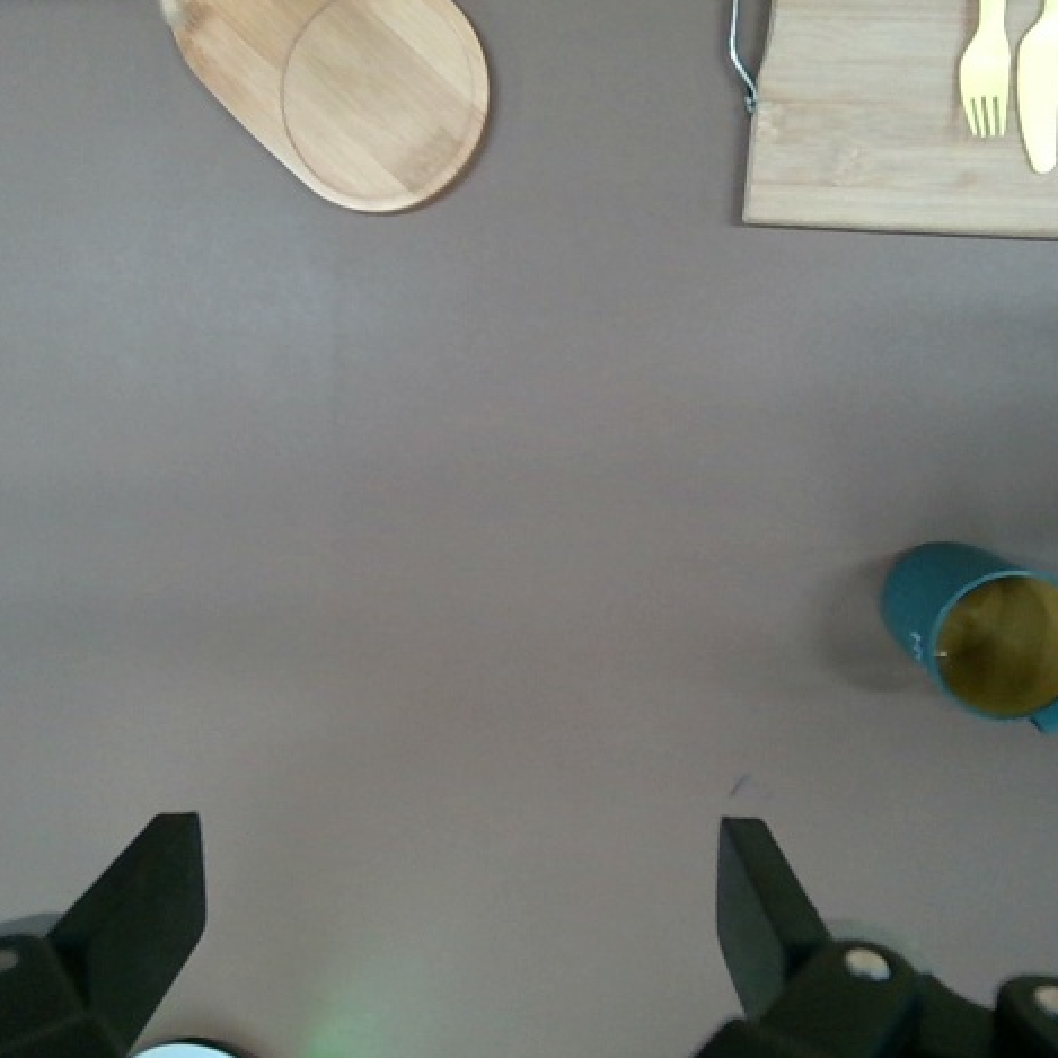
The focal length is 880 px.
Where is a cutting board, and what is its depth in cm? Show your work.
Position in the image: (359, 80)
Edge pixels: (217, 98), (486, 98)
Apparent size = 486 - 217 = 269 px
Real size ≈ 16.7 cm
Depth = focal length × real size / apparent size = 880 × 16.7 / 269 = 54.6 cm
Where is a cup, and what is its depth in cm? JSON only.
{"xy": [995, 628], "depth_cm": 53.0}
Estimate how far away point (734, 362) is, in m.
0.539
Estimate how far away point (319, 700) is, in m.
0.605
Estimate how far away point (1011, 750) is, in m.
0.561
